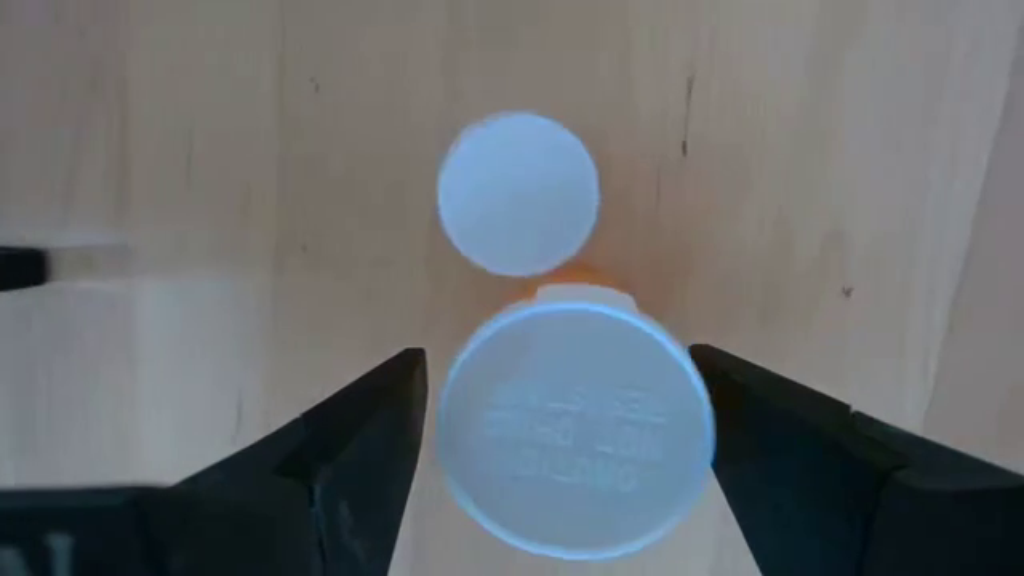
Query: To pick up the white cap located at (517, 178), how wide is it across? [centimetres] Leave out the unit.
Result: 2.7
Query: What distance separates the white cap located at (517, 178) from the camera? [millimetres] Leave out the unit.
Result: 86
